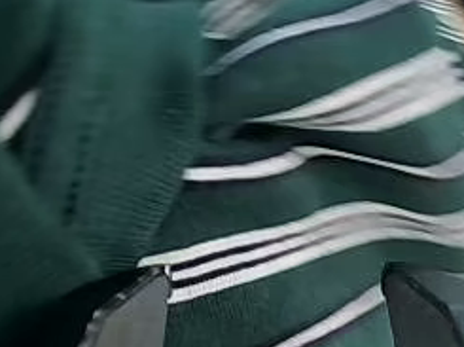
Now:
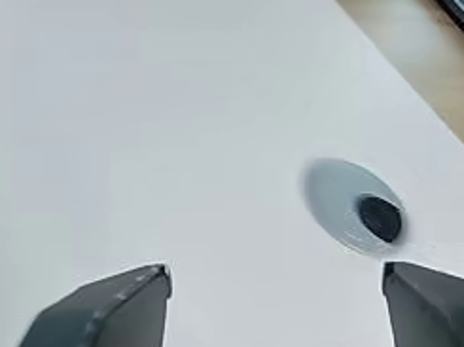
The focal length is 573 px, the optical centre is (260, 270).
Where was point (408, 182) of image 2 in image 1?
hidden
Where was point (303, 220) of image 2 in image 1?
hidden
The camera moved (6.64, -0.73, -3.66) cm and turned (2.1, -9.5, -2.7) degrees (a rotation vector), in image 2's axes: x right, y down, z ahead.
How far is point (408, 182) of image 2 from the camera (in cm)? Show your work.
Same point in image 1: hidden, so can't triangulate
Depth ≈ 31.5 cm
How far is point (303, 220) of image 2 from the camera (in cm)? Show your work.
Same point in image 1: hidden, so can't triangulate
Depth ≈ 25.6 cm
